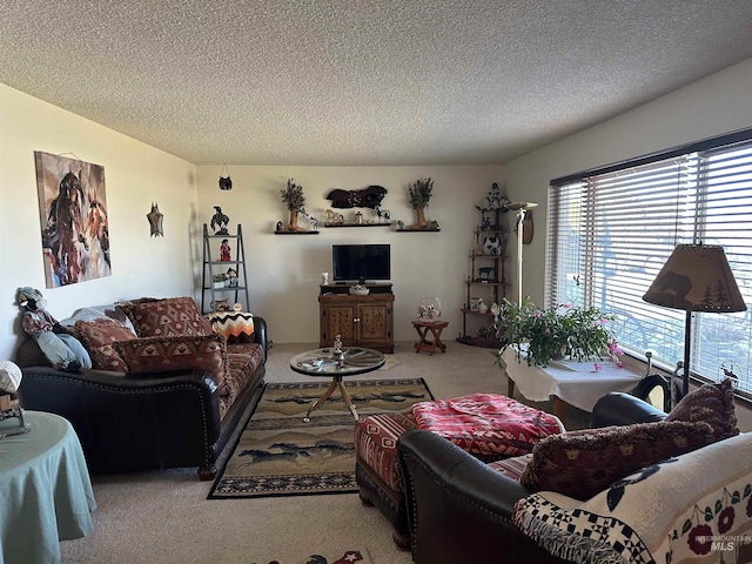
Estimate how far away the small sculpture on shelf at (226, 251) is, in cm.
595.3
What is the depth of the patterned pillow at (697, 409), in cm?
161.5
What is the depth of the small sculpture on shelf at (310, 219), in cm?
617.6
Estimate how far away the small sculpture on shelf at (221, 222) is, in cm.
588.7
